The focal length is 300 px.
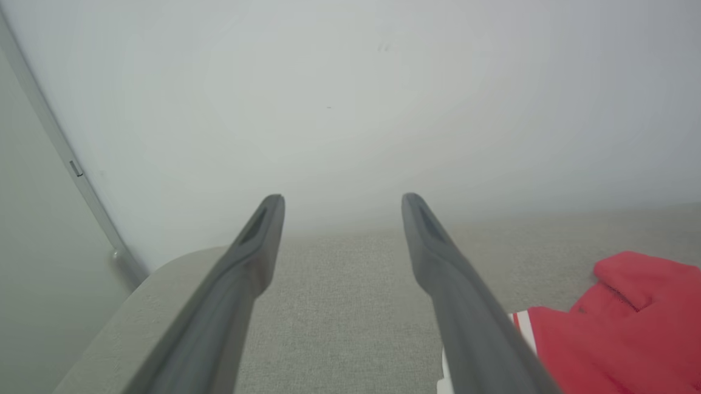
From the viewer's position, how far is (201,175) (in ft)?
2.113

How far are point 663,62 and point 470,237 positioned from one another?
50.9 centimetres

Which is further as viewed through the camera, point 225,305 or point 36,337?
point 36,337

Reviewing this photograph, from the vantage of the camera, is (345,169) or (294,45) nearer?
(294,45)

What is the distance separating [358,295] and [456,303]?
0.303 metres

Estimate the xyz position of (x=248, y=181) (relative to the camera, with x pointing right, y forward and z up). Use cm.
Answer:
(-22.0, 64.6, 3.4)

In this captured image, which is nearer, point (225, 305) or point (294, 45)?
point (225, 305)

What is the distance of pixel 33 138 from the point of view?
1.767 ft

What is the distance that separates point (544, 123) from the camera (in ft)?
1.846

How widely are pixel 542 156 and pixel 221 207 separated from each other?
0.697 m

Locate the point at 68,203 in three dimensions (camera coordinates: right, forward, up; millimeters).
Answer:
(-583, 605, -13)

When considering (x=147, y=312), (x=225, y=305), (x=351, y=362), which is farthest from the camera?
(x=147, y=312)

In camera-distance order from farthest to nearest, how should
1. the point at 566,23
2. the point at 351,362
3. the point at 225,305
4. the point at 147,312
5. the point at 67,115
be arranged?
the point at 67,115, the point at 566,23, the point at 147,312, the point at 351,362, the point at 225,305

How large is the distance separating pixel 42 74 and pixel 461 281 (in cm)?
82.6

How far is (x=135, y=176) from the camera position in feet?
2.136

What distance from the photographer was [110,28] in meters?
0.506

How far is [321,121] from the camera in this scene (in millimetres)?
578

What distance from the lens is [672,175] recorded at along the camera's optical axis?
607 millimetres

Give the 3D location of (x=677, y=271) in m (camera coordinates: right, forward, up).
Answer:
(0.339, 0.291, -0.079)

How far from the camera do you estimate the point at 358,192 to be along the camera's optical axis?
64.8 centimetres

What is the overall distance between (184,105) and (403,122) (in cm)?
42.7

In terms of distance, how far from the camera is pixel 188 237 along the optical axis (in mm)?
726

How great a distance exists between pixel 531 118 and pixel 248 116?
1.798ft
